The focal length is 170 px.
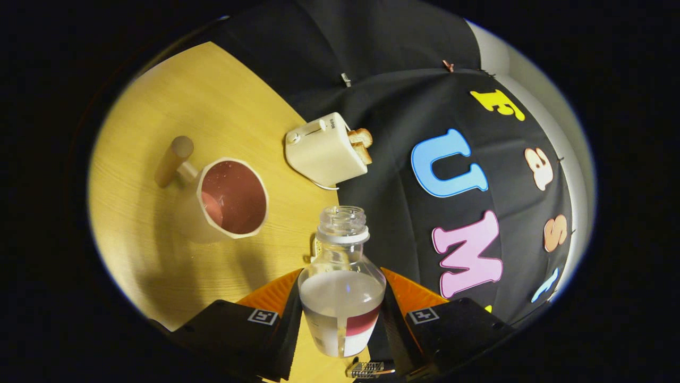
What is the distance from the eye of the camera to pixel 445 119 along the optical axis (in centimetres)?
66.2

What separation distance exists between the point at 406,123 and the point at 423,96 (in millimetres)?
261

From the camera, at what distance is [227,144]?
0.854 feet

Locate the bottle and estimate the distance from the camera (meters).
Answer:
(341, 287), 0.092 meters

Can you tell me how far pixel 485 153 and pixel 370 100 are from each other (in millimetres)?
686

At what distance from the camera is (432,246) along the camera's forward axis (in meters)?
0.575

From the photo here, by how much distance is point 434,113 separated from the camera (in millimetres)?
690

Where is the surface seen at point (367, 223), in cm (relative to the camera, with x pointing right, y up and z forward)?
(9.4, -11.7, 68.5)

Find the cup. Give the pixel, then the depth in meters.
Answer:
(226,199), 0.183 meters

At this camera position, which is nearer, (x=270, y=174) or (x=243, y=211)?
(x=243, y=211)

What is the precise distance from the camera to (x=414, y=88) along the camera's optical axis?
29.78 inches

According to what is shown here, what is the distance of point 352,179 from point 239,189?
0.611 m

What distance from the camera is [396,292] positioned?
0.097 m

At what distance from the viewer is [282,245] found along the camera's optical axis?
0.305 meters

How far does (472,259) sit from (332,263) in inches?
26.72

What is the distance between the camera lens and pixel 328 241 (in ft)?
0.323

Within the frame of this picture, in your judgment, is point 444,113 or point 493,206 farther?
point 444,113

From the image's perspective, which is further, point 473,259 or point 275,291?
point 473,259

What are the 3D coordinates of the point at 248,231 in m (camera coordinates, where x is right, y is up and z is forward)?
(-0.087, -0.034, 0.139)

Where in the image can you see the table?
(175, 96)
